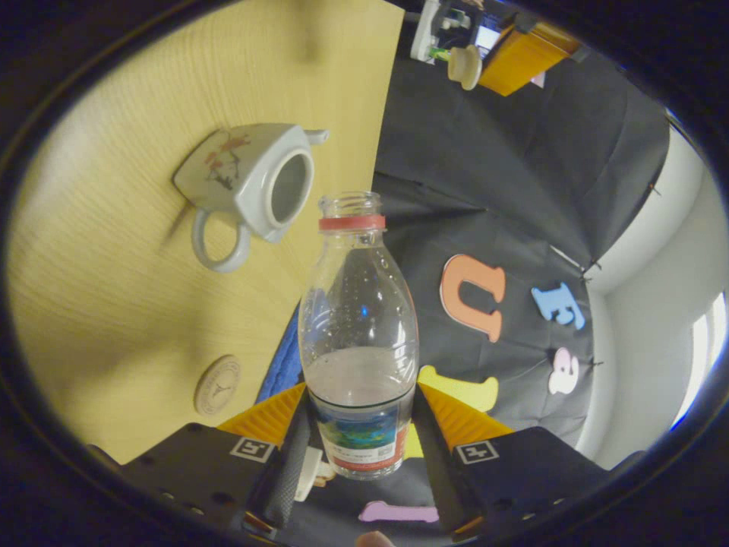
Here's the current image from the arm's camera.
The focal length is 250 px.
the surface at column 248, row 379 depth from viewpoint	0.29 meters.
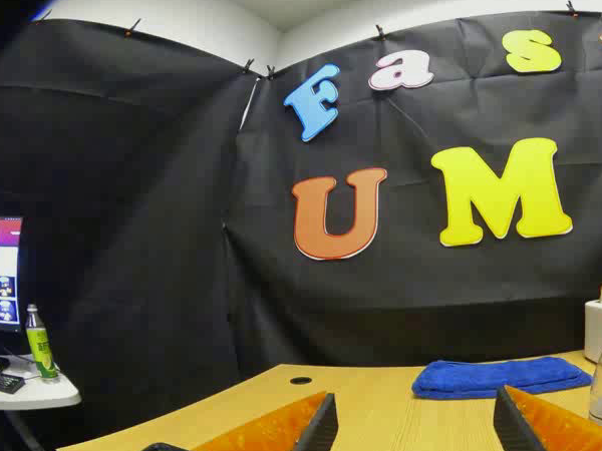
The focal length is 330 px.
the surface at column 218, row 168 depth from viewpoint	1.12 meters.
